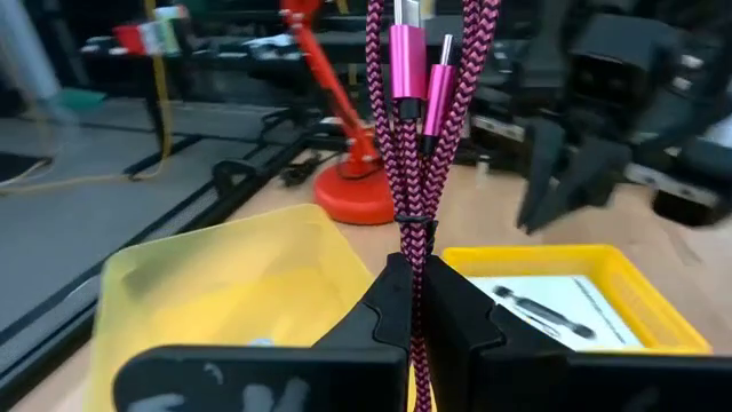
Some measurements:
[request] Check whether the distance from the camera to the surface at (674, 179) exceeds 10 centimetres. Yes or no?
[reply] Yes.
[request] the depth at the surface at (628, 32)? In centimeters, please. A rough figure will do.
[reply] 23 centimetres.
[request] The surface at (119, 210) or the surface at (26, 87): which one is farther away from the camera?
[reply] The surface at (26, 87).
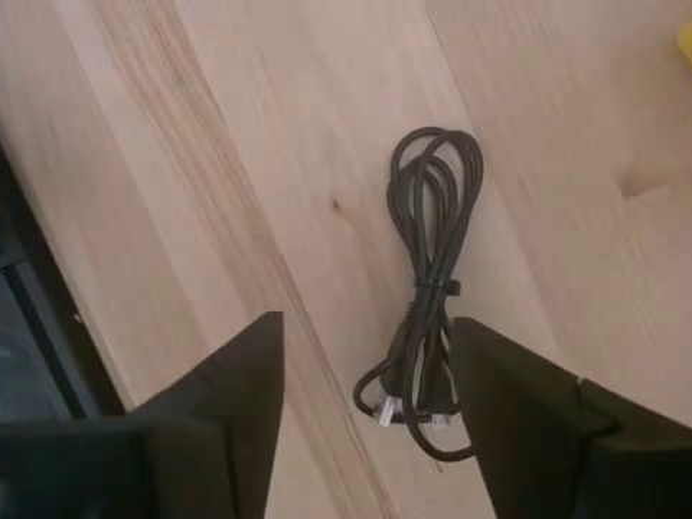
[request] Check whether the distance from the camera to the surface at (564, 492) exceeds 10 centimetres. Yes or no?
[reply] No.
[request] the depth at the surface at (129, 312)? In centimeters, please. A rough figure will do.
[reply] 21 centimetres.
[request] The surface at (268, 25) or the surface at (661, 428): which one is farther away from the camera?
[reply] The surface at (268, 25).
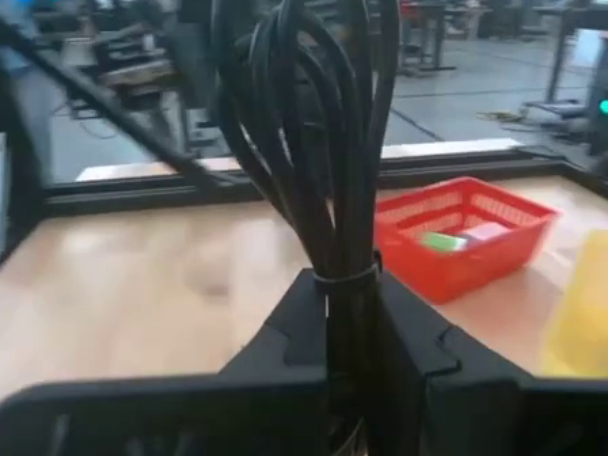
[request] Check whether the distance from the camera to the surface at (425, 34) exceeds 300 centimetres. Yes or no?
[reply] Yes.
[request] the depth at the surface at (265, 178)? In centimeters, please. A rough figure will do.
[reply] 10 centimetres.
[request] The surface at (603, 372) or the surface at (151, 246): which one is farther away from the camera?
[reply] The surface at (151, 246).
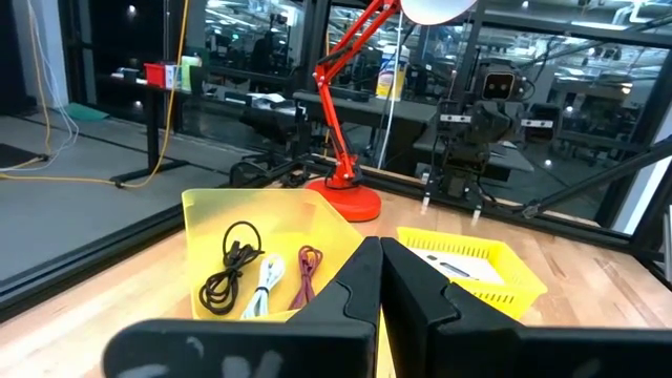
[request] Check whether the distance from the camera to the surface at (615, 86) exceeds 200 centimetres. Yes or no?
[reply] Yes.
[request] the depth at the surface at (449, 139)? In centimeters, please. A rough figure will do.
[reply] 57 centimetres.
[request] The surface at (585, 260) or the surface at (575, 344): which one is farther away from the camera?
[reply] The surface at (585, 260).
